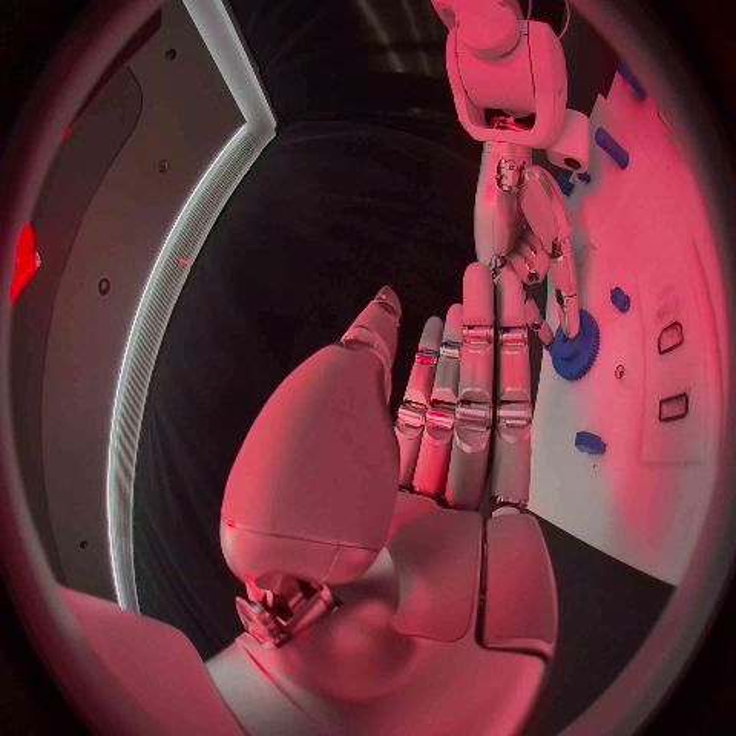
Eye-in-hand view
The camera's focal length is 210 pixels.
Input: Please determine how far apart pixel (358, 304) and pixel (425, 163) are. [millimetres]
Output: ~582 mm.
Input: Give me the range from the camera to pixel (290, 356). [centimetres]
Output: ~64.9 cm.
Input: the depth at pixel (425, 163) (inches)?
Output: ~27.1 in.
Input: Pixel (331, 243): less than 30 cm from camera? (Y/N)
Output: N.
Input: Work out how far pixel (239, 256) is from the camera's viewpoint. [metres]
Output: ~0.800 m.
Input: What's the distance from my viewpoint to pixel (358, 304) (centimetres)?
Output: ~63.6 cm.
